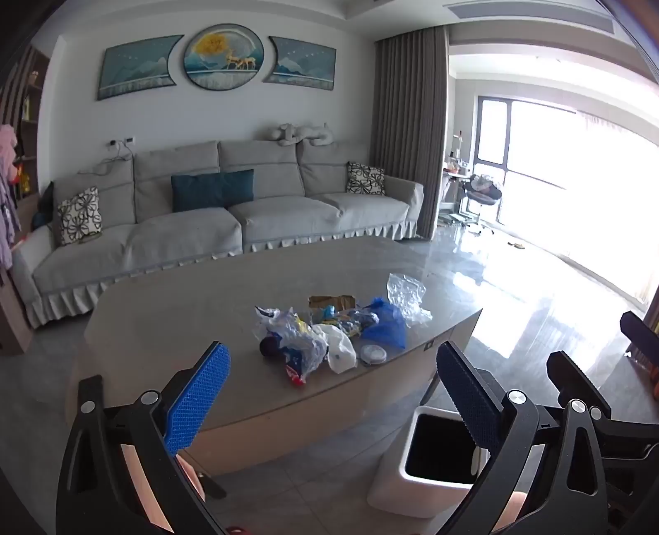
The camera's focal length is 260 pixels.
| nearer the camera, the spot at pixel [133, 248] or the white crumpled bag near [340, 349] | white crumpled bag near [340, 349] |
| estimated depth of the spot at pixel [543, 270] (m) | 2.1 |
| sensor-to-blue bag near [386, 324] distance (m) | 0.6 |
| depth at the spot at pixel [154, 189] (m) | 1.5 |
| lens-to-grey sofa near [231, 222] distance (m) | 1.5 |
